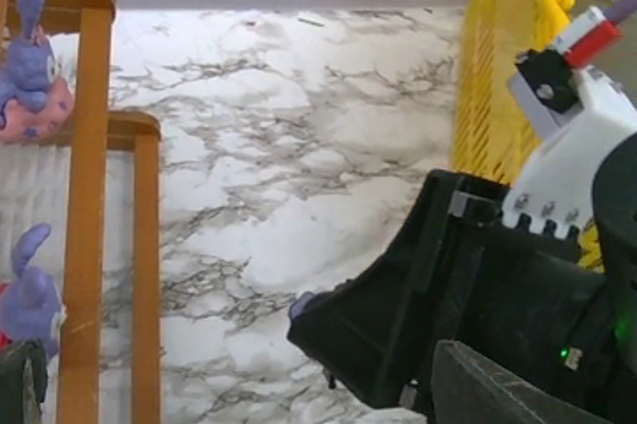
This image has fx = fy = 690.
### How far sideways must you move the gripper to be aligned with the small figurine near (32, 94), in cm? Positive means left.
+12

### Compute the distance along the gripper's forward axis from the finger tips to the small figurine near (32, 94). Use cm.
24

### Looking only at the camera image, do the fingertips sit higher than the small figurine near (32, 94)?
no

